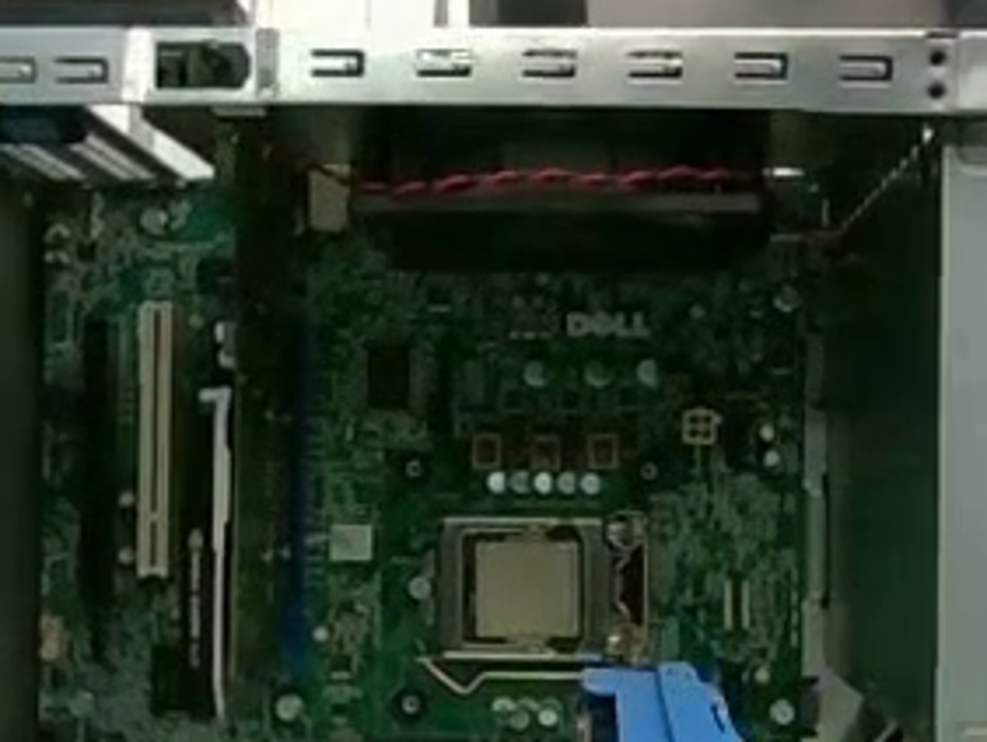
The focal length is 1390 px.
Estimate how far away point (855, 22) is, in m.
0.454
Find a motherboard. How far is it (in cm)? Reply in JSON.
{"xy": [369, 495], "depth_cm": 44.3}
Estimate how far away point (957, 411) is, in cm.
30.2
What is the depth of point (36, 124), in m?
0.313
